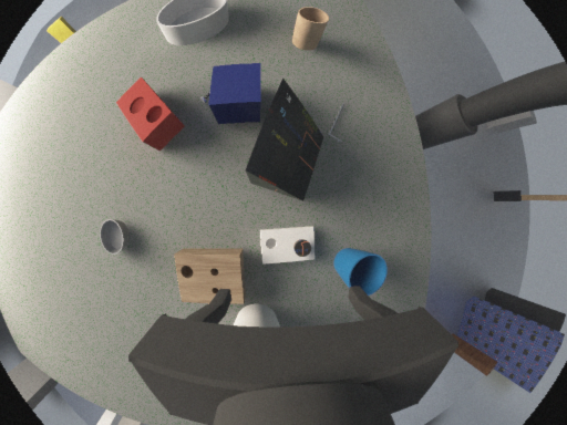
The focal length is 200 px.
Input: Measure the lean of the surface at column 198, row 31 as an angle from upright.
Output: 1 degree
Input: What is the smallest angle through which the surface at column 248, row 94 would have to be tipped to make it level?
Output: 0 degrees
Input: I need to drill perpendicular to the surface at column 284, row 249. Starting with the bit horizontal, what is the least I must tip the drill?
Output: 90 degrees
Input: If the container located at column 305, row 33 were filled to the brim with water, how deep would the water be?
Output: 5 cm
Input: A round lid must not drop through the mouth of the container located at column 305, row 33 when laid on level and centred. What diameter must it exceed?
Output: 4 cm
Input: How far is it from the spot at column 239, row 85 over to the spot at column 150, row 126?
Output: 10 cm
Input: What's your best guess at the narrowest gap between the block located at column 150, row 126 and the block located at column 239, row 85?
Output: 4 cm
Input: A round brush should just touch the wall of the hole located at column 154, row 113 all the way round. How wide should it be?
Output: 2 cm
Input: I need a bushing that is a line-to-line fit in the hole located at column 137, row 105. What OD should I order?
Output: 2 cm
